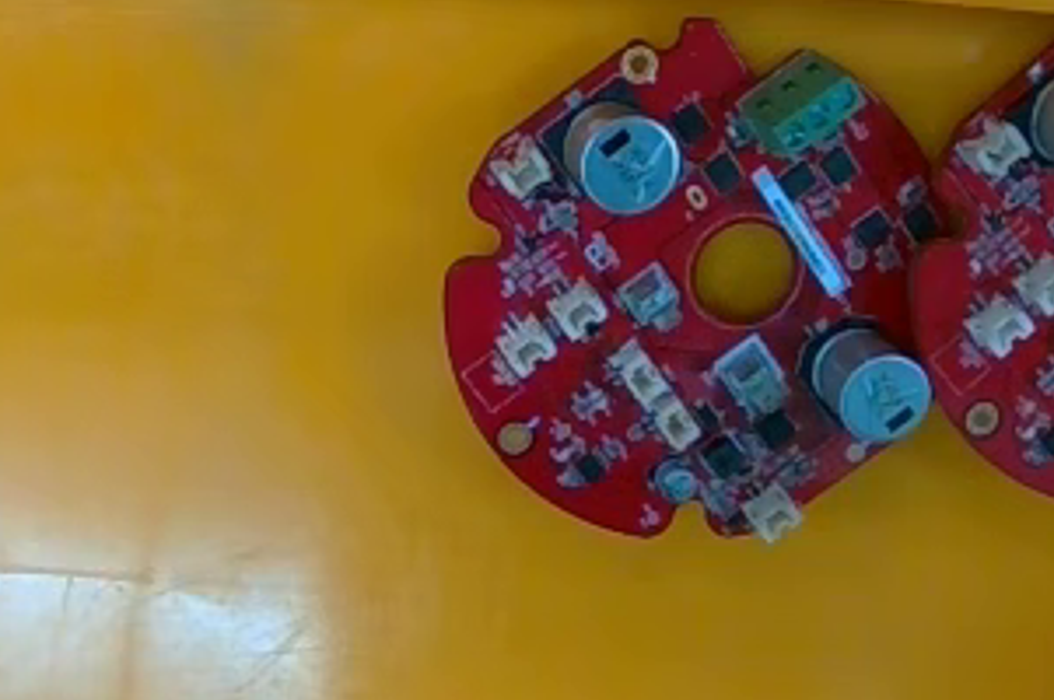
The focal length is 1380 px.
More than 5 cm wide: is that true of the circuit board located at (597, 365)?
Yep
i need the depth for the circuit board located at (597, 365)
In cm, please. A rough figure will do.
24
